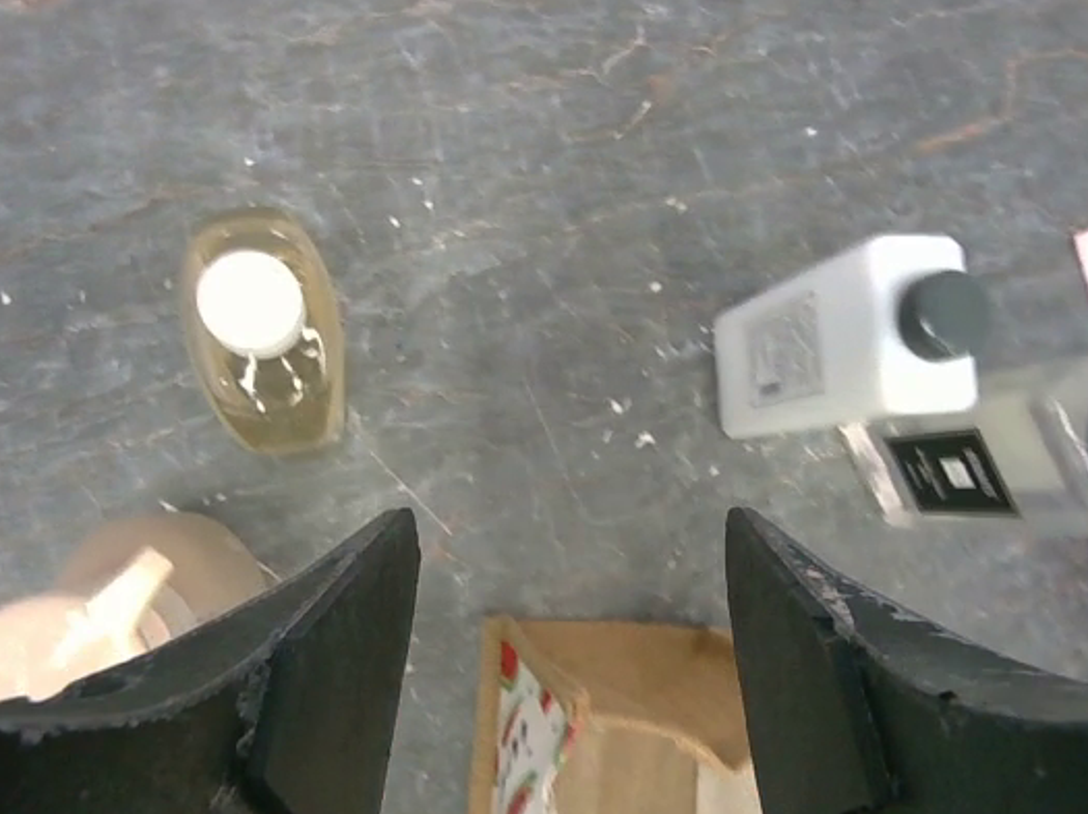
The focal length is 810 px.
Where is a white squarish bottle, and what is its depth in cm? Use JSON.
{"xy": [873, 334], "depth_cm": 32.7}
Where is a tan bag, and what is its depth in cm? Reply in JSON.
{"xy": [616, 810], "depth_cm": 43.5}
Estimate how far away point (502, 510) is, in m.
0.44
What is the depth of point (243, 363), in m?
0.26
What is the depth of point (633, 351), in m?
0.47
